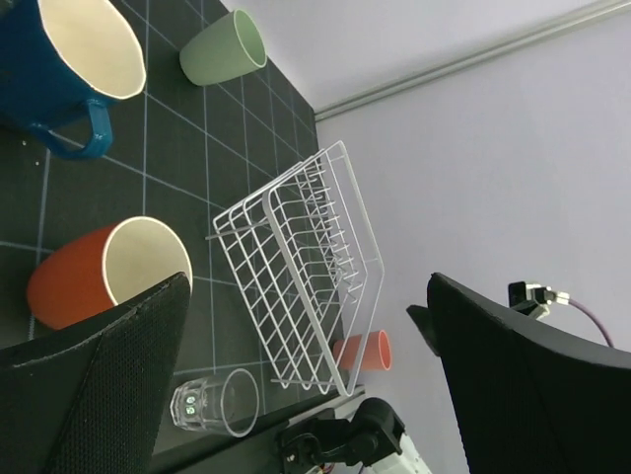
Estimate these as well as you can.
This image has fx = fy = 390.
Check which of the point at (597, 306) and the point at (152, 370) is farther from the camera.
The point at (597, 306).
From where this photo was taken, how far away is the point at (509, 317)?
103 mm.
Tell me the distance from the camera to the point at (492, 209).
859 mm.
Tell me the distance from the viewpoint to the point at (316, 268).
817 mm.
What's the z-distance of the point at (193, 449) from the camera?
413 mm.
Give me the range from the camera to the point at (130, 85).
290 mm.
